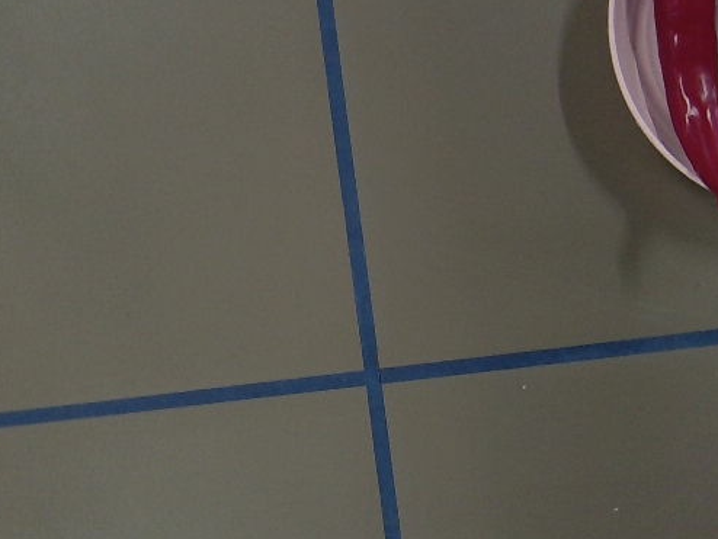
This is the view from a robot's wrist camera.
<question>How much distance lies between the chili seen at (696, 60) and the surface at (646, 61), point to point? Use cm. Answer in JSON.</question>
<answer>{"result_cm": 3.0}</answer>
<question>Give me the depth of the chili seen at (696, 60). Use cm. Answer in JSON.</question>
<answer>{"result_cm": 38.5}</answer>
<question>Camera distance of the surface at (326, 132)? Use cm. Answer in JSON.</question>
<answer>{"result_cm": 42.6}</answer>
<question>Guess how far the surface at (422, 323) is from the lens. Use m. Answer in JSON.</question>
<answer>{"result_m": 0.427}</answer>
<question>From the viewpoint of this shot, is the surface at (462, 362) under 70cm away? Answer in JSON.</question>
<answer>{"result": true}</answer>
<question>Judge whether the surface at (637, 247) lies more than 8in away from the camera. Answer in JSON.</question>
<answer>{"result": true}</answer>
